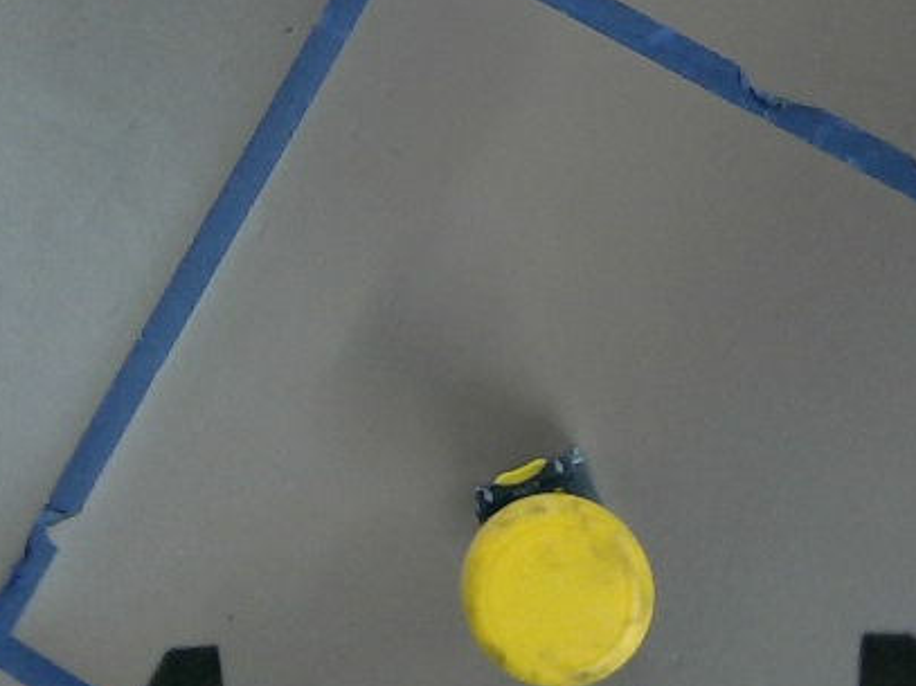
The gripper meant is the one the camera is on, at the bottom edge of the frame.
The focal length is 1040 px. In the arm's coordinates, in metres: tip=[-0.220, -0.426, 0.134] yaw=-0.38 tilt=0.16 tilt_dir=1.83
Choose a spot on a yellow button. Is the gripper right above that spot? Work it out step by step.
Yellow button: at (554, 570)
Where the gripper would land: (543, 577)
Error right in the picture: about 0.002 m
Error up in the picture: about 0.002 m
Picture right, in the arm's axes = (cos(yaw), sin(yaw)) = (cos(-0.38), sin(-0.38)) = (0.929, -0.371)
Picture up, in the arm's axes = (-sin(yaw), cos(yaw)) = (0.371, 0.929)
Move = error right * picture right + error up * picture up = 0.002 * (0.929, -0.371) + 0.002 * (0.371, 0.929) = (0.003, 0.001) m
Target = tip + move = (-0.220, -0.426) + (0.003, 0.001) = (-0.217, -0.425) m
Length of the move = sqrt(0.003^2 + 0.001^2) = 0.003 m
Lined up (within 0.02 m)? 0.003 < 0.02, so yes
